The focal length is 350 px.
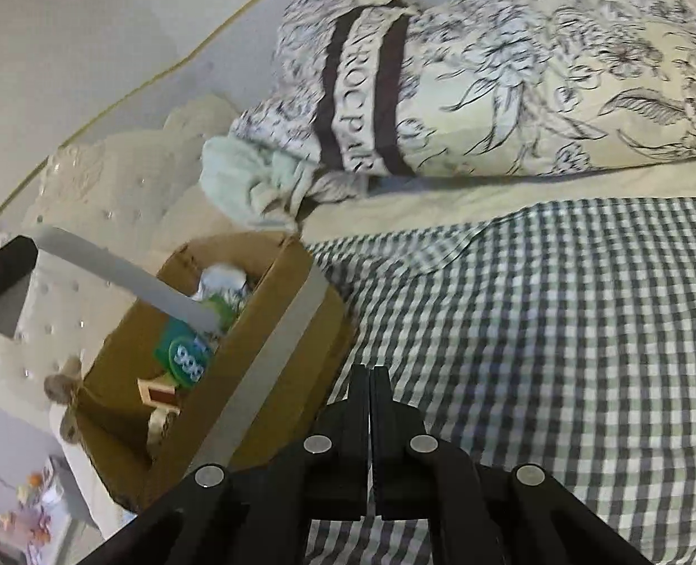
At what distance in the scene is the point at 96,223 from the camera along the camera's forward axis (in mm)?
976

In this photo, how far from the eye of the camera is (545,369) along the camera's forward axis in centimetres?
24.1

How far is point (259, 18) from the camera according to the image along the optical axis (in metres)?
1.04

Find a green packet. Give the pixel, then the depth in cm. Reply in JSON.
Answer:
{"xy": [181, 353], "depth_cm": 31.3}

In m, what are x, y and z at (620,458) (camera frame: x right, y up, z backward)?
(0.185, -0.121, -0.158)

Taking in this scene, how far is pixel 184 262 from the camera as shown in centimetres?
42.2

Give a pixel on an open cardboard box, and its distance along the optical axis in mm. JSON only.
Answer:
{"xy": [276, 353], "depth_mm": 278}

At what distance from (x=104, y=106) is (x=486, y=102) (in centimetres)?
146.6

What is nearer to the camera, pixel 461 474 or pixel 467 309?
pixel 461 474

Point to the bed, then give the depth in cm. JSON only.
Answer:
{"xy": [619, 336], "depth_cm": 21.9}

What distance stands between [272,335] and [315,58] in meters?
0.45

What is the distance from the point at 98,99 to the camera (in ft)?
3.32

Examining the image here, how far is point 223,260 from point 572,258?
38.7 centimetres

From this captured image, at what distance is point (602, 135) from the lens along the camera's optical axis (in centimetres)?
29.9

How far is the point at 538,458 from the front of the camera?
19.6 centimetres

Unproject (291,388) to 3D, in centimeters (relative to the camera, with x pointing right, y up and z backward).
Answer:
(-5.0, -9.3, -29.1)

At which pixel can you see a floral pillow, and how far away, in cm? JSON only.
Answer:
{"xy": [563, 73], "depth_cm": 30.2}

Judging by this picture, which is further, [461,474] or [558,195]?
[558,195]

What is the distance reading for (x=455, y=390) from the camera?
275mm

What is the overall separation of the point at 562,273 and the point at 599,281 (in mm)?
40

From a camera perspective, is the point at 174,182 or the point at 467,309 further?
the point at 174,182
